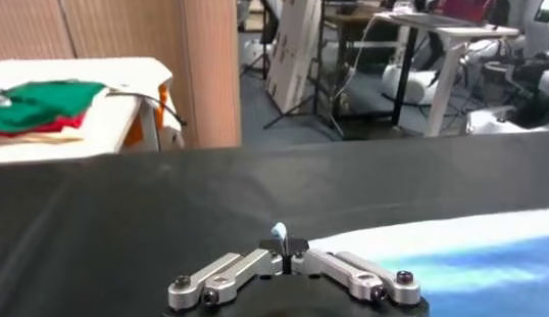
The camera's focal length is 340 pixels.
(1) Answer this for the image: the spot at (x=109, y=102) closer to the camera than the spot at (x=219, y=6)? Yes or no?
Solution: yes
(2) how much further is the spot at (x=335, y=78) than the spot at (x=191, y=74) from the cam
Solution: ~0.48 meters
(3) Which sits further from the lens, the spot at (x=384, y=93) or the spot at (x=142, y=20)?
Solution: the spot at (x=384, y=93)
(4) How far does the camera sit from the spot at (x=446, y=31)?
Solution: ~1.43 meters
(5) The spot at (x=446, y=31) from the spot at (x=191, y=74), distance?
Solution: ~1.21 meters
